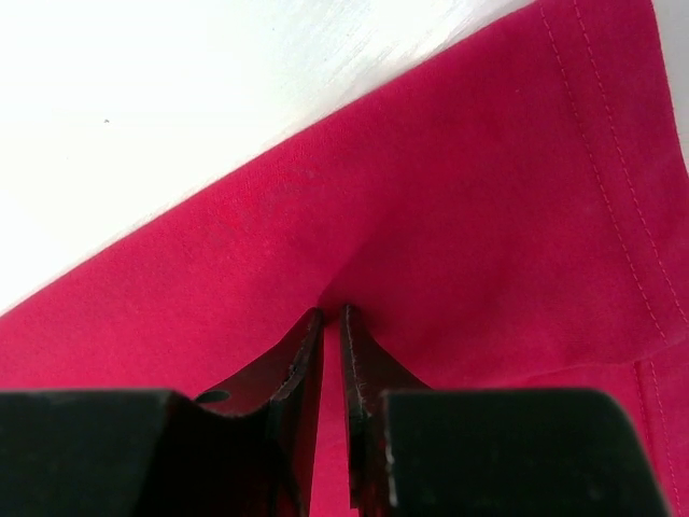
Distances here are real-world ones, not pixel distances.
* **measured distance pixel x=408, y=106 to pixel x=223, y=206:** 6.8 cm.
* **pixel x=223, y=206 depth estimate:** 14.3 cm.
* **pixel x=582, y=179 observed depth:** 12.5 cm.
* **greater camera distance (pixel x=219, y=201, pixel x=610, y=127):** Pixel x=219, y=201.
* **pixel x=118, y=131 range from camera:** 14.1 cm.
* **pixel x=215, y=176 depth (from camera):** 14.2 cm.
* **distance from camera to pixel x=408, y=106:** 12.3 cm.
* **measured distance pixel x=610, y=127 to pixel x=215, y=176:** 12.1 cm.
